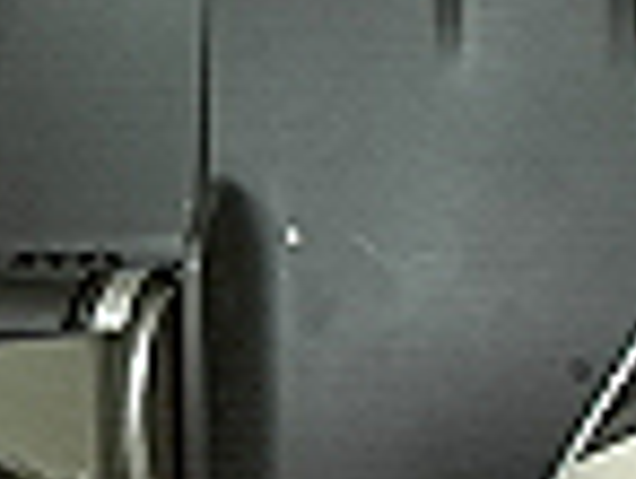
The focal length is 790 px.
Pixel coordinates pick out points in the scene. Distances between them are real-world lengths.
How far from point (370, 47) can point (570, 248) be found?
145mm

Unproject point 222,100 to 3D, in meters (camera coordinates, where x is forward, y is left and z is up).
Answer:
(0.434, 0.054, 0.078)

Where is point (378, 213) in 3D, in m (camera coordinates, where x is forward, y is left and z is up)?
(0.418, -0.031, 0.014)

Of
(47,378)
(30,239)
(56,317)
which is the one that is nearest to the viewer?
(47,378)

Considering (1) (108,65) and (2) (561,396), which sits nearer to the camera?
(2) (561,396)

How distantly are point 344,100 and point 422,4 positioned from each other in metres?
0.07

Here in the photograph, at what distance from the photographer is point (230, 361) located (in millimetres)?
410

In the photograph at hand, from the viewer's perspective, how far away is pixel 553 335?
40.2 cm

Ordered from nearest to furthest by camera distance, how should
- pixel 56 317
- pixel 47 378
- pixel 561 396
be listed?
pixel 47 378 < pixel 56 317 < pixel 561 396

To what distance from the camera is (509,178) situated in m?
0.41

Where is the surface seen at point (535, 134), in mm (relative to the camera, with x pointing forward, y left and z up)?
(416, -109, 54)

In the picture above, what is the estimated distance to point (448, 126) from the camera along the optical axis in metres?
0.42

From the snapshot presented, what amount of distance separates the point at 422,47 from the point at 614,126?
0.334 feet

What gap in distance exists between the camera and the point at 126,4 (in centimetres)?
49.6

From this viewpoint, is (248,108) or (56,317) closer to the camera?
(56,317)

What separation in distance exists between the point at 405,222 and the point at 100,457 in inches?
7.49

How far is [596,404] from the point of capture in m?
0.39

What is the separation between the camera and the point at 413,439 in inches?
15.74

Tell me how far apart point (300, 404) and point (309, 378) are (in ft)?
0.04

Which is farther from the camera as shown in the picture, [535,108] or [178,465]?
[535,108]

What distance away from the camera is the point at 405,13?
429 millimetres

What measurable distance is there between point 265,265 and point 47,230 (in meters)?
0.15

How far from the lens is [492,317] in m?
0.41
